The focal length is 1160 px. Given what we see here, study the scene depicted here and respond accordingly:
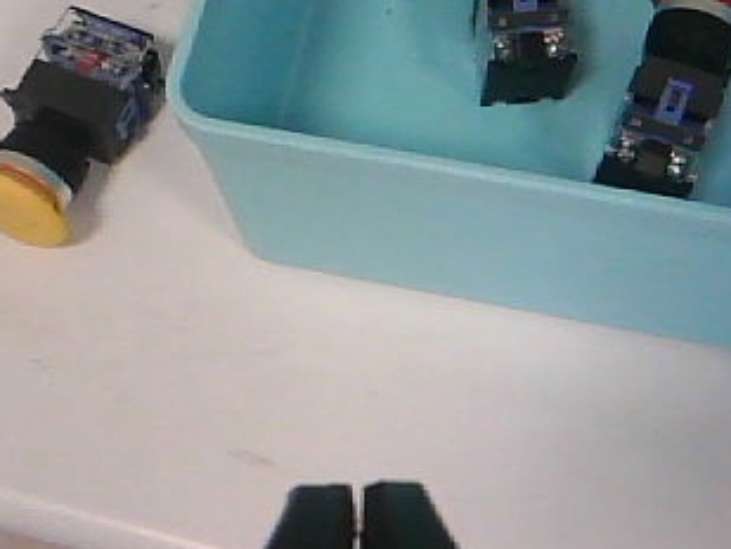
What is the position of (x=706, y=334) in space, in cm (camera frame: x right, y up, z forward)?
(10.6, -1.9, 36.5)

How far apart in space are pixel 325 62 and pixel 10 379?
6.09 inches

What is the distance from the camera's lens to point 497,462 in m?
0.36

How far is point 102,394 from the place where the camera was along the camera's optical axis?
14.53 inches

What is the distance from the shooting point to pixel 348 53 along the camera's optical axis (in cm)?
41.9

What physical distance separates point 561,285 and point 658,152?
0.178ft

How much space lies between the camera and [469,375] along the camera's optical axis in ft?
1.23

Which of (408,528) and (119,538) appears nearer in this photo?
(408,528)

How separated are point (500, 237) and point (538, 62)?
86 millimetres

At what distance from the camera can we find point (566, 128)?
407 mm

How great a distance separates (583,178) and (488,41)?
5.7 cm

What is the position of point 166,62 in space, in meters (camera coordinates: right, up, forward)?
(-0.072, 0.076, 0.420)

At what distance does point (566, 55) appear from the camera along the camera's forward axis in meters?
0.38

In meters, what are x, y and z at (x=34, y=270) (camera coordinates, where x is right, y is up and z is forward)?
(-0.110, 0.001, 0.386)

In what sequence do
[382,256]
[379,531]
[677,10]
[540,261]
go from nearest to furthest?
[379,531]
[540,261]
[382,256]
[677,10]

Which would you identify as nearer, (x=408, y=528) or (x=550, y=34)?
(x=408, y=528)

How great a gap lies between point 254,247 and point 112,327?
53mm

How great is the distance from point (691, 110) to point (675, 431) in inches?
3.97

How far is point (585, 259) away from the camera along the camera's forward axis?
326 millimetres

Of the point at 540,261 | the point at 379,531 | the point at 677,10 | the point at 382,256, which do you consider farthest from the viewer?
the point at 677,10

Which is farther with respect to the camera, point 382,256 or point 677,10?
point 677,10

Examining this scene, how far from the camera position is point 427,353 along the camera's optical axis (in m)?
0.38

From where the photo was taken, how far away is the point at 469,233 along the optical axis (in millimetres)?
324
